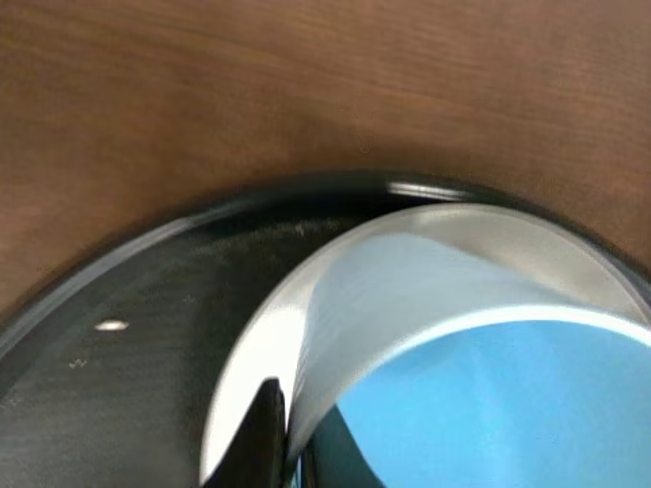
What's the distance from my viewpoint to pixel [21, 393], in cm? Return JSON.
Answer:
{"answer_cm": 15.5}
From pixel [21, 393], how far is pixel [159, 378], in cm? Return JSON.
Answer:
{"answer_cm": 5.0}
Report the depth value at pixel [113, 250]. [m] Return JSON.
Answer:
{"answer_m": 0.151}
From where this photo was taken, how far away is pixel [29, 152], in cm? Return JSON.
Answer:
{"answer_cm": 16.6}
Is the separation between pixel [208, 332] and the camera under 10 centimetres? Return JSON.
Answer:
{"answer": false}
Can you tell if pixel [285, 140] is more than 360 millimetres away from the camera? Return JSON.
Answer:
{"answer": false}
